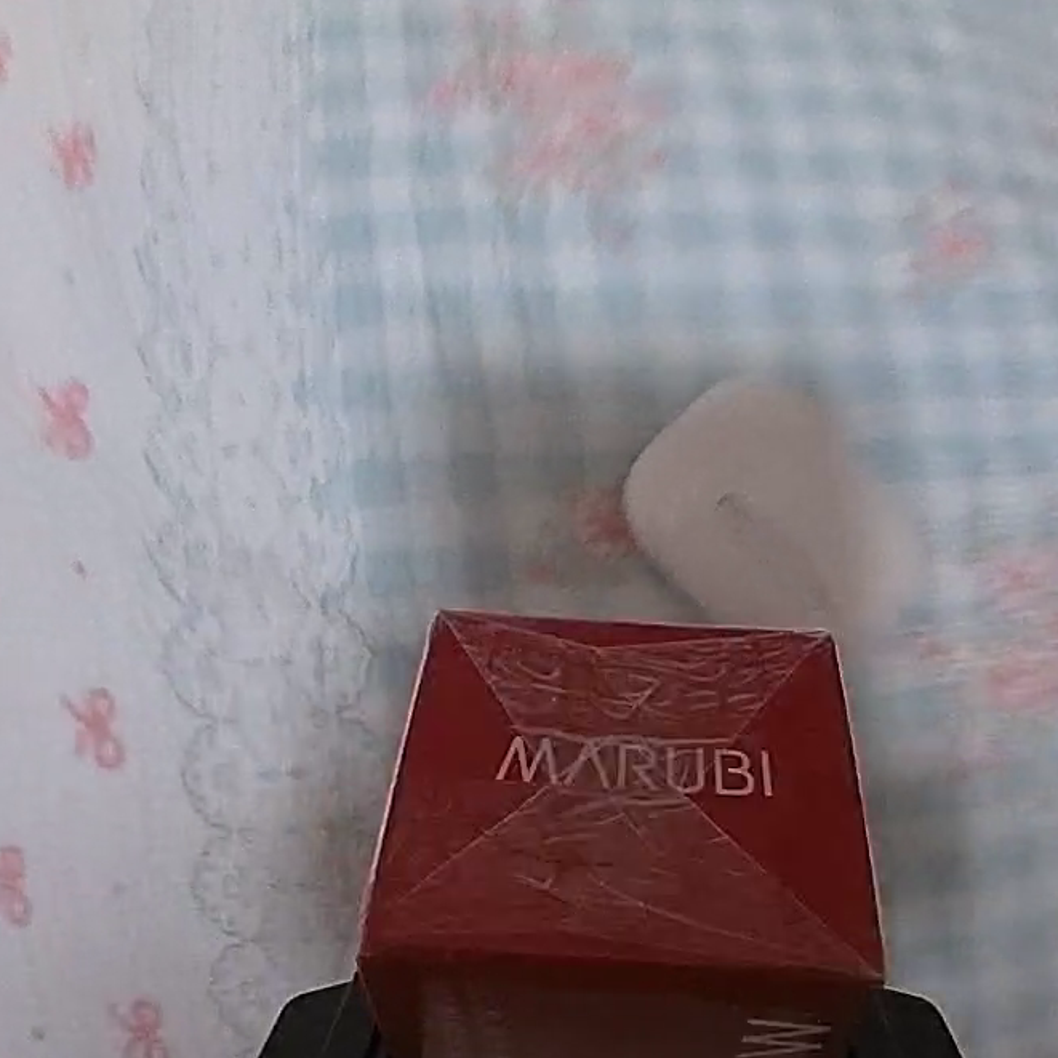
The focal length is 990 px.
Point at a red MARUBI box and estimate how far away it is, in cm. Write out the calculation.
Position in the image: (626, 807)
Opposite edges: (360, 927), (883, 955)
Size in the image = sqrt((883 - 360)**2 + (955 - 927)**2) = 524 px
Physical size ~ 4.4 cm
Depth = focal length * physical size / size in the image = 990 * 4.4 / 524 = 8.3 cm
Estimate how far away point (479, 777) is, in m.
0.09
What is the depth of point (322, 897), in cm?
17.0
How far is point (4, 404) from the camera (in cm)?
15.9
